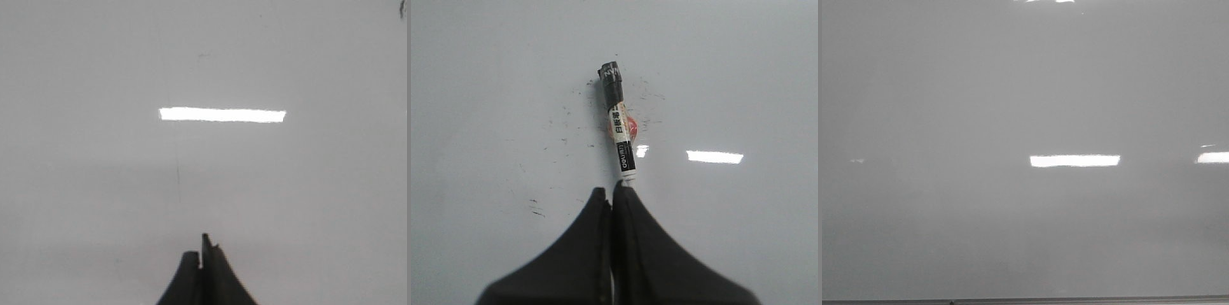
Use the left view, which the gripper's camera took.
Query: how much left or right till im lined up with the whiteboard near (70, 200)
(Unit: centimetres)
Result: 10.9 centimetres left.
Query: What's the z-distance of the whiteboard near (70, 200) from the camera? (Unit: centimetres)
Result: 31.3 centimetres.
